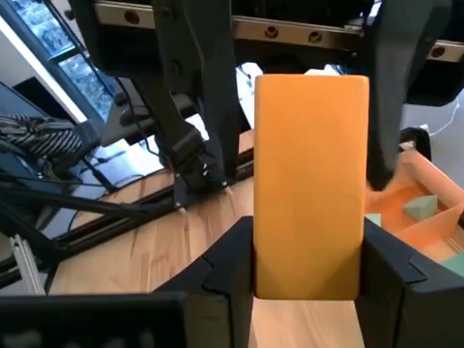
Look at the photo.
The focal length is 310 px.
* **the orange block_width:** 0.030 metres.
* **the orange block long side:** 0.060 metres.
